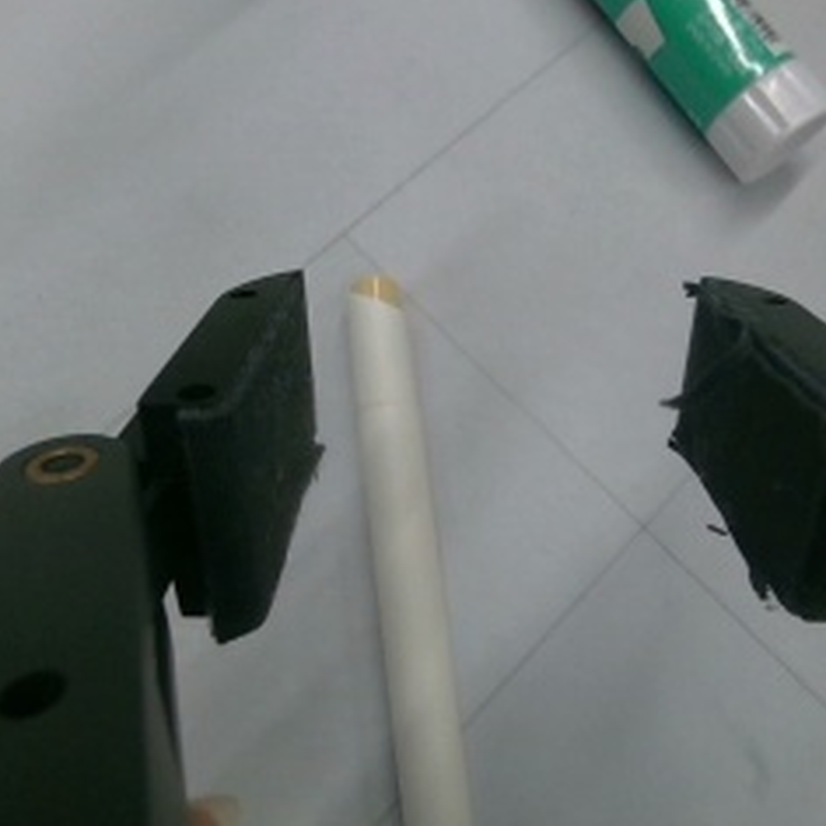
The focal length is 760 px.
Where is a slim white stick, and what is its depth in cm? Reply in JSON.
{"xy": [407, 526], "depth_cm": 15.1}
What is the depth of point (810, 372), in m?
0.09
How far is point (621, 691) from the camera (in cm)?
15.0
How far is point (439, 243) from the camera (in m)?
0.17
